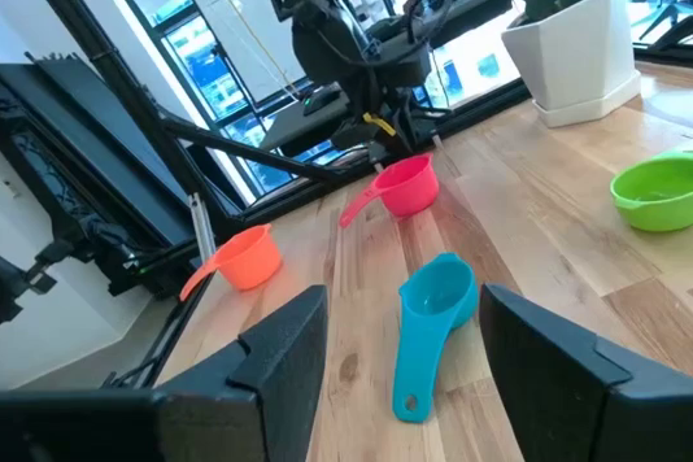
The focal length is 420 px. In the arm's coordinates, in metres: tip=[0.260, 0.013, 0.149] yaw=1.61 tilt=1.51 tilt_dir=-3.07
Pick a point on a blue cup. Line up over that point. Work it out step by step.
Blue cup: pixel (436, 292)
Going straight down, the gripper lands: below the image
Offset right in the image ~ -0.017 m
Offset up in the image ~ 0.208 m
Image right, in the arm's axes = (cos(yaw), sin(yaw)) = (cos(1.61), sin(1.61)) = (-0.039, 0.999)
Image up, in the arm's axes = (-sin(yaw), cos(yaw)) = (-0.999, -0.039)
Move = offset right * image right + offset up * image up = -0.017 * (-0.039, 0.999) + 0.208 * (-0.999, -0.039) = (-0.207, -0.025) m
Goal = tip + move = (0.260, 0.013) + (-0.207, -0.025) = (0.053, -0.012) m
Length of the move = sqrt((-0.207)**2 + (-0.025)**2) = 0.209 m
Already lined up (within 0.02 m)? 0.209 >= 0.02, so no
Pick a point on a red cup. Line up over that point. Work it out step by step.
Red cup: pixel (405, 184)
Going straight down, the gripper lands: below the image
Offset right in the image ~ -0.015 m
Offset up in the image ~ 0.384 m
Image right, in the arm's axes = (cos(yaw), sin(yaw)) = (cos(1.61), sin(1.61)) = (-0.039, 0.999)
Image up, in the arm's axes = (-sin(yaw), cos(yaw)) = (-0.999, -0.039)
Move = offset right * image right + offset up * image up = -0.015 * (-0.039, 0.999) + 0.384 * (-0.999, -0.039) = (-0.383, -0.030) m
Goal = tip + move = (0.260, 0.013) + (-0.383, -0.030) = (-0.123, -0.017) m
Length of the move = sqrt((-0.383)**2 + (-0.030)**2) = 0.384 m
Already lined up (within 0.02 m)? 0.384 >= 0.02, so no
